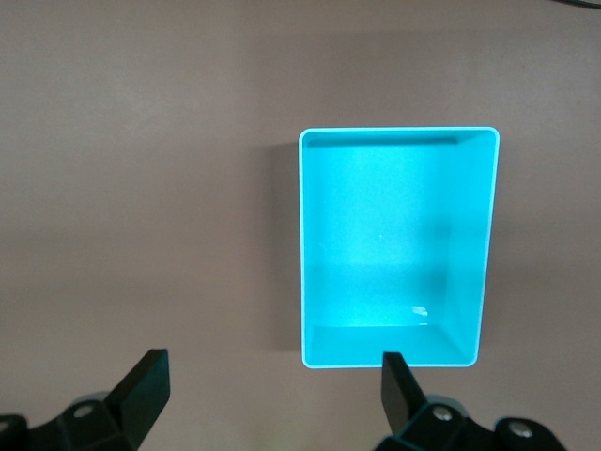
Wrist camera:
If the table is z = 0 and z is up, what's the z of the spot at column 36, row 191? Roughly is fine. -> It's 0 millimetres up.
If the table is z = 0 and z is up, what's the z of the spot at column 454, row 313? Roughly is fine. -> It's 35 millimetres up.
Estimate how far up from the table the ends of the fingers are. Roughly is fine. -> The tips are 391 millimetres up.
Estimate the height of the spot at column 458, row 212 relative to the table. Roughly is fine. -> It's 18 millimetres up.
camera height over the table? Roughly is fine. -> The camera is at 538 millimetres.
